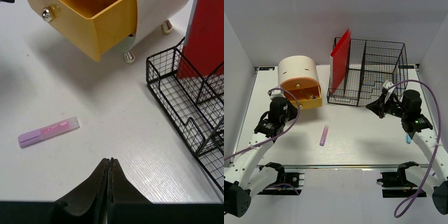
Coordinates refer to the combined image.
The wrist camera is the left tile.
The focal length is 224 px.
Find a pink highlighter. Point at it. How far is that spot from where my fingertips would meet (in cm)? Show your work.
Where the fingertips would meet: at (110, 164), depth ≈ 14.9 cm
Pink highlighter: at (48, 130), depth ≈ 42.1 cm
Forward = object depth - fingertip depth = 42.1 - 14.9 = 27.2 cm
Right of the fingertips ≈ -12.8 cm
Down from the fingertips ≈ -3.3 cm
Straight-line distance = √(forward² + right² + down²) = √(27.2² + (-12.8)² + (-3.3)²) = 30.2 cm
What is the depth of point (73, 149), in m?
0.41
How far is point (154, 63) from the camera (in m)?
0.49
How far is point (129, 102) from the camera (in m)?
0.45
